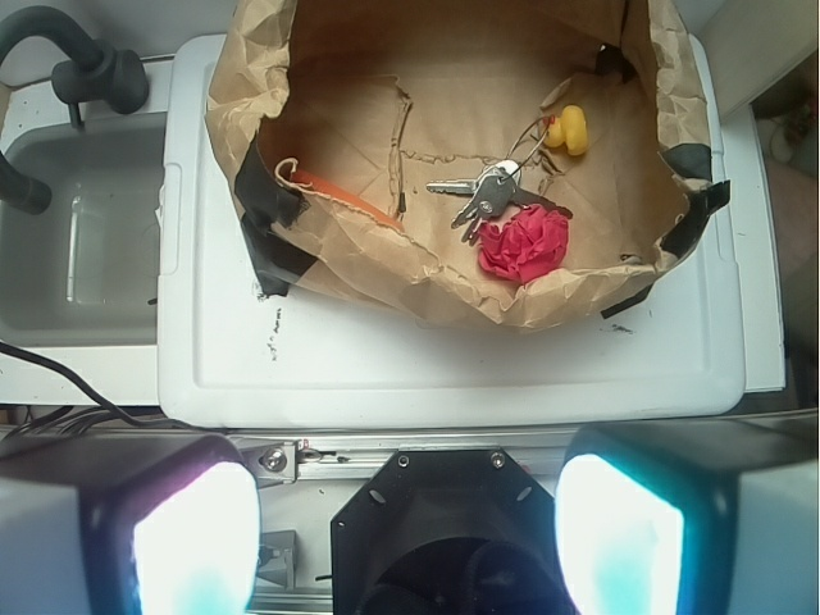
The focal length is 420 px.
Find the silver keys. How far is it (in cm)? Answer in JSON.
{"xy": [484, 194], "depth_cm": 28.6}
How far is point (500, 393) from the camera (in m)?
0.281
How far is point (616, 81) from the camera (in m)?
0.278
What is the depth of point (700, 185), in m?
0.173
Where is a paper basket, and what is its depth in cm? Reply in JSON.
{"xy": [372, 250], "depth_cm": 17.0}
